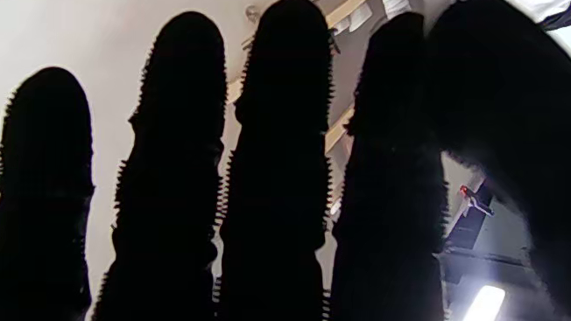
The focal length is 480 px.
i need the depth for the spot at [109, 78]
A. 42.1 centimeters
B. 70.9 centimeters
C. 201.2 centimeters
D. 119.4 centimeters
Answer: B
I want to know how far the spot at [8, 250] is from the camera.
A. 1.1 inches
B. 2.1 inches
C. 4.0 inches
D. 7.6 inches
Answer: C
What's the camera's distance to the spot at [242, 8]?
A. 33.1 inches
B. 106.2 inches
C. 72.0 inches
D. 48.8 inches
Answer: A
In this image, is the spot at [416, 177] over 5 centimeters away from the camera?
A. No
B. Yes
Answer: B
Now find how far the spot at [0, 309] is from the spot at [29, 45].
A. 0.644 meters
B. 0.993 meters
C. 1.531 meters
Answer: A
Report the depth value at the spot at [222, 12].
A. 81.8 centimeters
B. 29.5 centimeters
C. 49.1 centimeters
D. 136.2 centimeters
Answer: A
